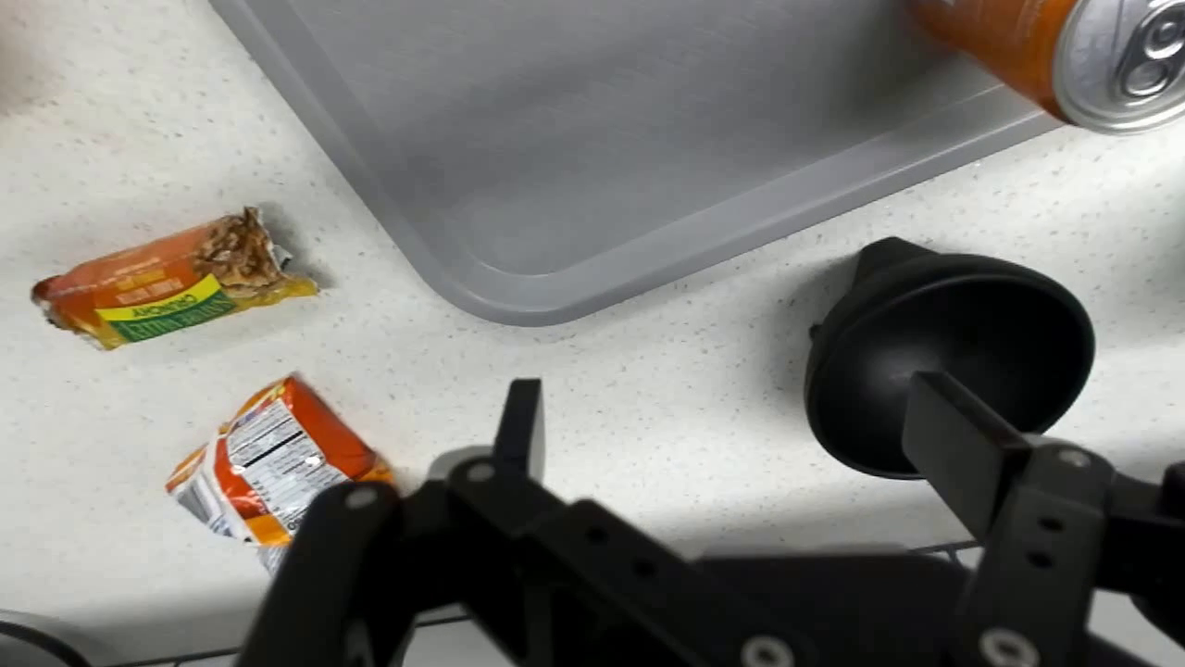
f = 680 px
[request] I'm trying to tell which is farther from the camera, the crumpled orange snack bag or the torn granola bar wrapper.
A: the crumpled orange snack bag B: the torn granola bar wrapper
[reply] A: the crumpled orange snack bag
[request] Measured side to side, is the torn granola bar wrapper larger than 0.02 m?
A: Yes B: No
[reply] A: Yes
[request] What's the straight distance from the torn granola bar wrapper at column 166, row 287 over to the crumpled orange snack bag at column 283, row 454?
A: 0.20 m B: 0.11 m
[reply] B: 0.11 m
